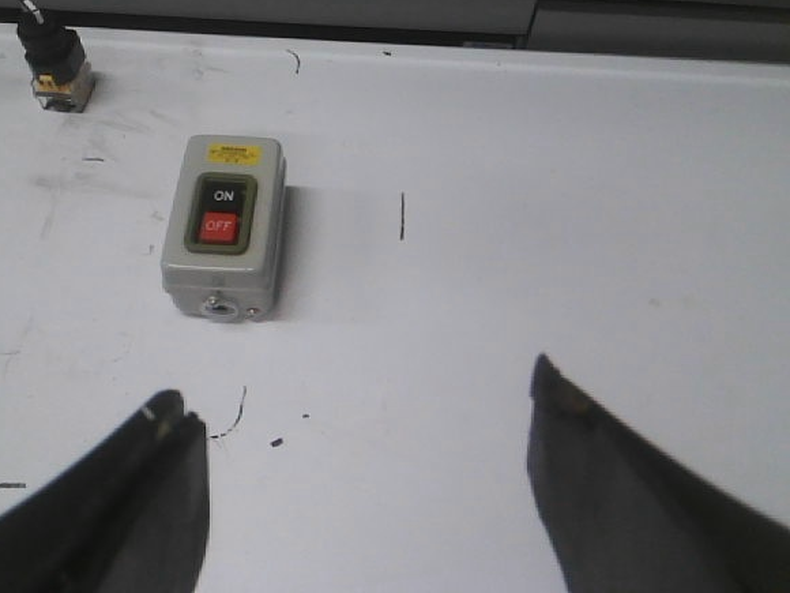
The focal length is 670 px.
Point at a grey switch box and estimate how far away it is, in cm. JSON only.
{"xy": [219, 259], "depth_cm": 34.5}
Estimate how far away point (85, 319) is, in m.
0.381
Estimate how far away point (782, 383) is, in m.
0.369
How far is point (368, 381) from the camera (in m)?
0.364
